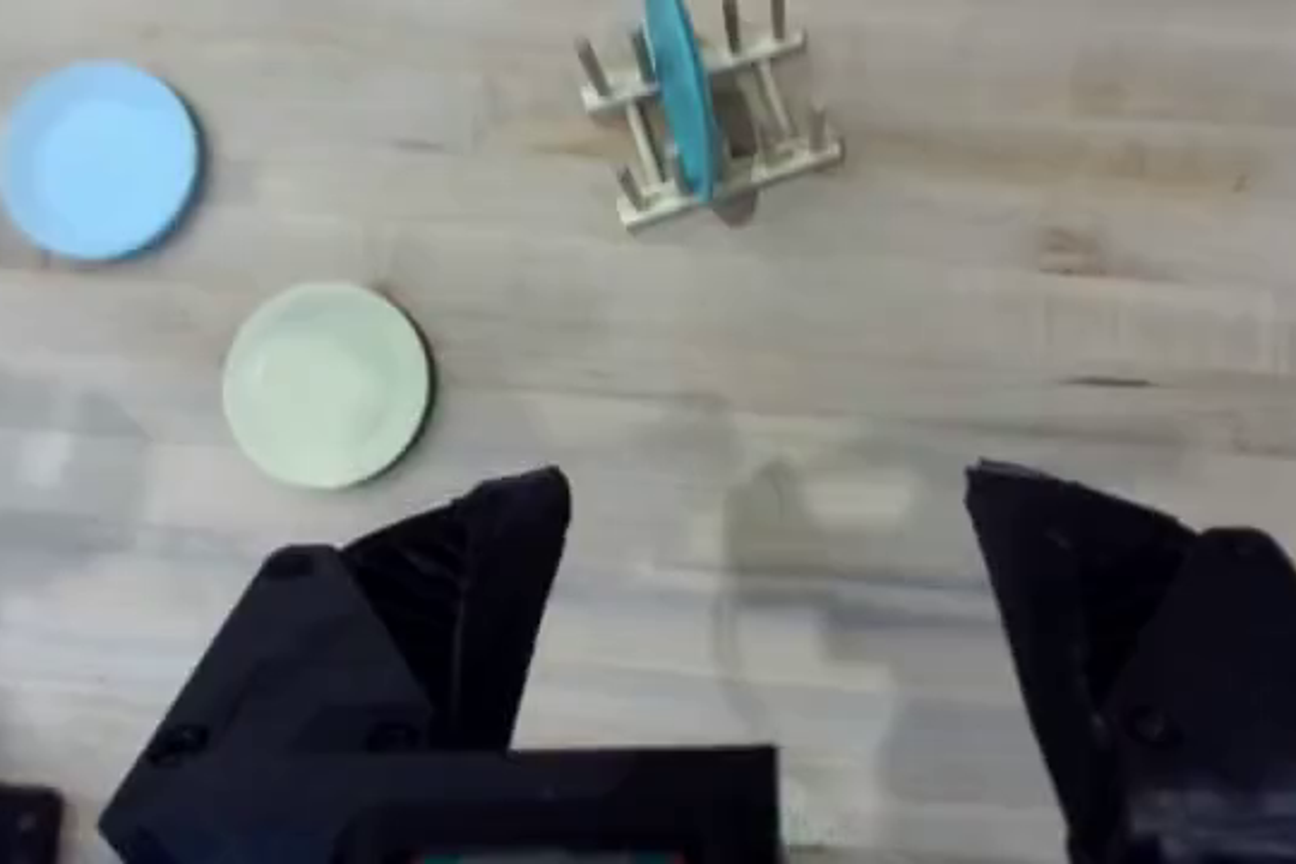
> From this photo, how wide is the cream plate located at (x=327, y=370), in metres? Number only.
0.118
